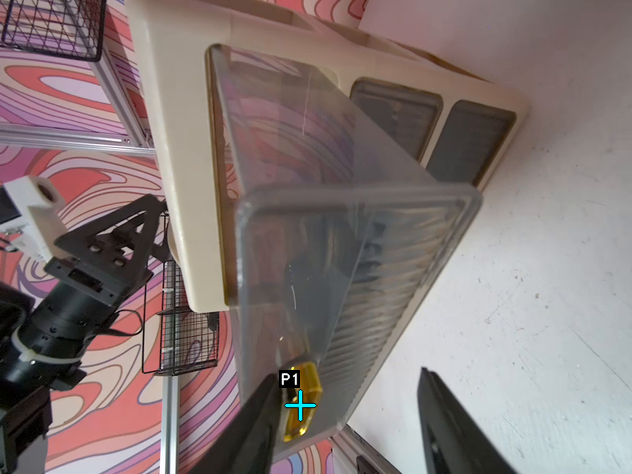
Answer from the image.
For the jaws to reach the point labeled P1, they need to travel 0.020 m to the left, 0.007 m down and 0.002 m back.
